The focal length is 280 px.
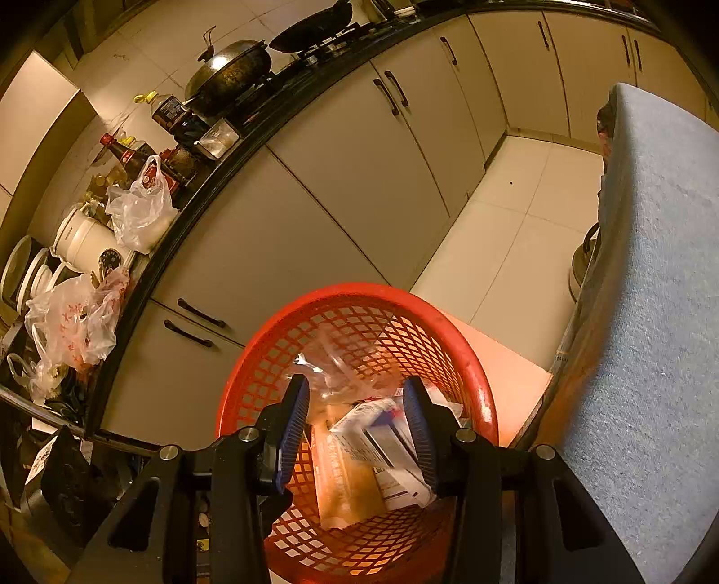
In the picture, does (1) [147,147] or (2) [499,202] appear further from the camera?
(2) [499,202]

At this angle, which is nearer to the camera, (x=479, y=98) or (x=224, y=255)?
(x=224, y=255)

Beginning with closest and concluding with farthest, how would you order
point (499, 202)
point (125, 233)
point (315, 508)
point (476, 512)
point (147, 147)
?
1. point (476, 512)
2. point (315, 508)
3. point (125, 233)
4. point (147, 147)
5. point (499, 202)

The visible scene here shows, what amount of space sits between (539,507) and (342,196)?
708mm

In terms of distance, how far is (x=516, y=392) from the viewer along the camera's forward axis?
0.248 meters

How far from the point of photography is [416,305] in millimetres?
152

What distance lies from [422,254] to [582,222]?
2.254 ft

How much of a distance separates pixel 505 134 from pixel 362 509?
5.424ft

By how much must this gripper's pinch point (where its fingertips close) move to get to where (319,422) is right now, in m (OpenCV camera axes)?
(-0.033, 0.064, 0.104)

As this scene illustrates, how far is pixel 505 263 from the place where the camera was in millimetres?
885

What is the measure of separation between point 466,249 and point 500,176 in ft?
1.495

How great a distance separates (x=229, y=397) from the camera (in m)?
0.207

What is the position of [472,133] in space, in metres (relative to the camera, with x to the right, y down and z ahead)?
(0.487, -0.735, 0.900)

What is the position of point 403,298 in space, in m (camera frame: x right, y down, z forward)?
(0.028, -0.007, 0.158)

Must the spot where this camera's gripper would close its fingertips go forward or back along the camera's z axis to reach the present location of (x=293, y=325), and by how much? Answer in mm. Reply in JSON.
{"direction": "forward", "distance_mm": 87}

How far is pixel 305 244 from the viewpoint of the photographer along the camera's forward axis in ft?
2.134

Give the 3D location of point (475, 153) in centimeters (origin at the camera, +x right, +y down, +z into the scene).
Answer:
(52.3, -67.9, 97.4)

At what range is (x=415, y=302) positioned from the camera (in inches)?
6.02

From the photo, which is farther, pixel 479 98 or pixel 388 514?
pixel 479 98

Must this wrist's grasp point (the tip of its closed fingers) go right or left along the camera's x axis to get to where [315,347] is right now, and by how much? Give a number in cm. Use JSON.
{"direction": "left", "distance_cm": 3.4}

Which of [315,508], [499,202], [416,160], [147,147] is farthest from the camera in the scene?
[499,202]

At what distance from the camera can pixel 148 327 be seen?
46.2cm

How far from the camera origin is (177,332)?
0.502 metres

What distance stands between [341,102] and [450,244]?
2.292 feet

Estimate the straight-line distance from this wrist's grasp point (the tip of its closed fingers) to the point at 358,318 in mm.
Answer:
82

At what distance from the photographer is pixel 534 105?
826 mm

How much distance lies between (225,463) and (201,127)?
0.717m
